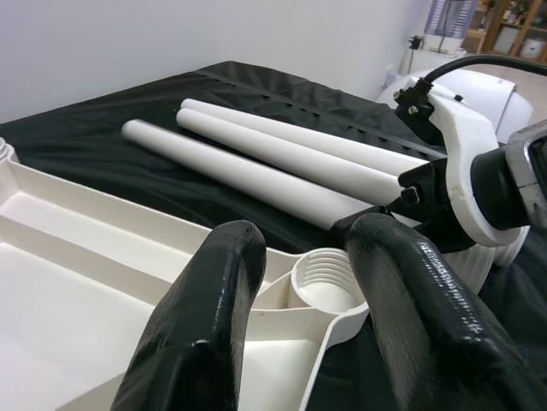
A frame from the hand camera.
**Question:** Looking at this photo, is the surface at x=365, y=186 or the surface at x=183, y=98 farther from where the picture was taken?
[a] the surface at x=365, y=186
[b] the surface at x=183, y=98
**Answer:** b

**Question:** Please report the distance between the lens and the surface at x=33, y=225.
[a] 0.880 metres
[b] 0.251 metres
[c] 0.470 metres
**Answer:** b

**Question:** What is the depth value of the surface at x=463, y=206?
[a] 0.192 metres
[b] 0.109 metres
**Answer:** a

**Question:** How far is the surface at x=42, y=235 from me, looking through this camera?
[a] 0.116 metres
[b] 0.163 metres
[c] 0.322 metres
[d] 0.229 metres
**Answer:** d

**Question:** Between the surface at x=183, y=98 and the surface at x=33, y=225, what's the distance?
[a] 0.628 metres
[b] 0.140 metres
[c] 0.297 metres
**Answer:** c

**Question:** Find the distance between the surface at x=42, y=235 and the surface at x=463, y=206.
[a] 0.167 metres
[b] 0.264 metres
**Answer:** b

